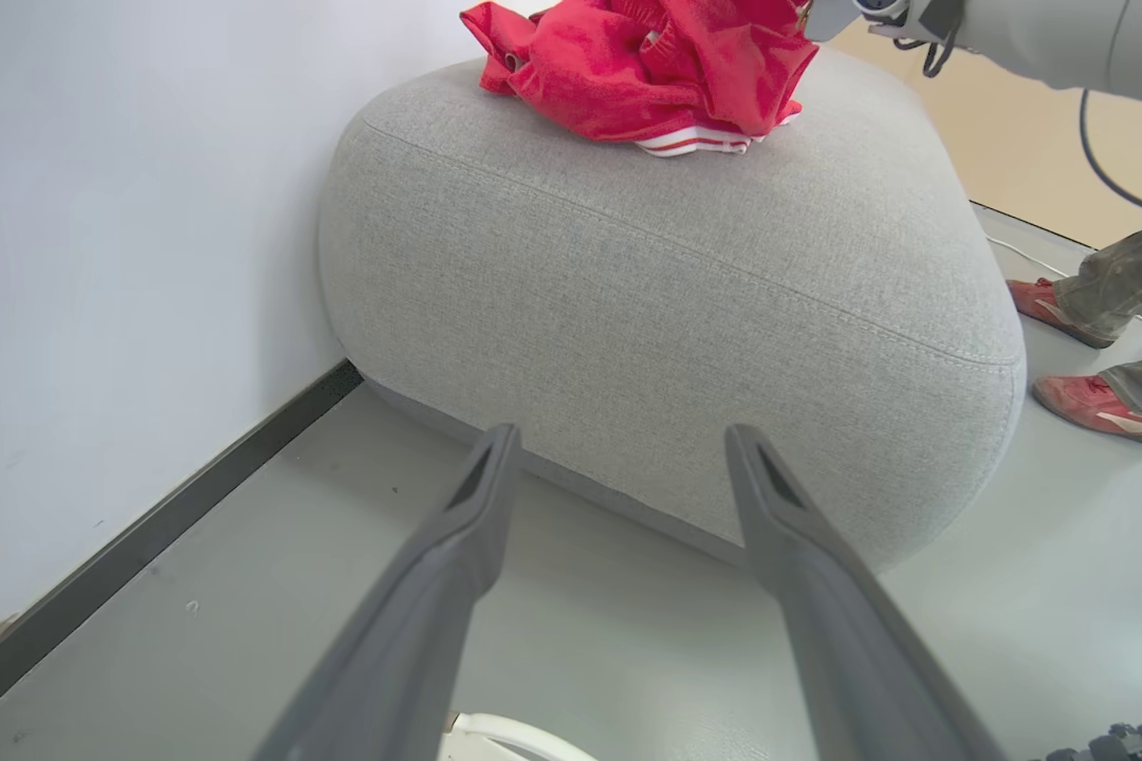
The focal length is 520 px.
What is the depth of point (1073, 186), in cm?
163.2
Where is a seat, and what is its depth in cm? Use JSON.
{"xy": [645, 318], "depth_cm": 34.4}
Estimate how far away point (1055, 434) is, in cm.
88.3
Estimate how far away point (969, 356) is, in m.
0.324
